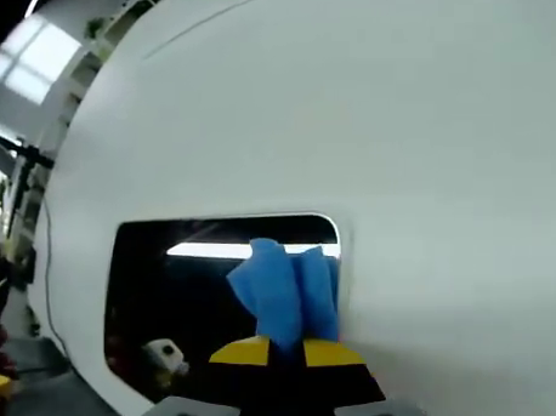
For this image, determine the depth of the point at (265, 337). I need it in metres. 0.098 m
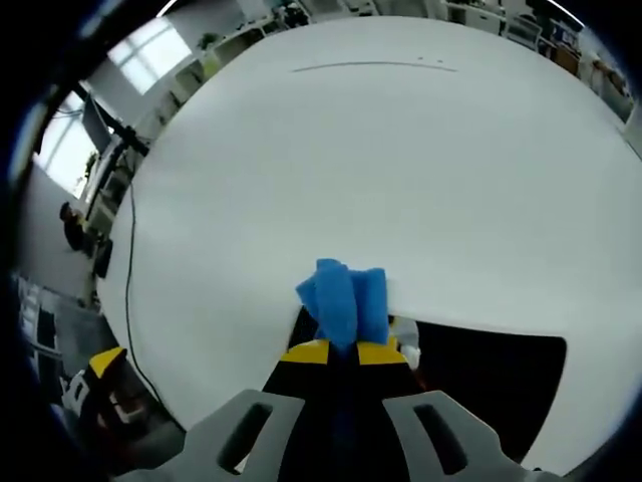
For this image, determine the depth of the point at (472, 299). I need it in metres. 0.132 m
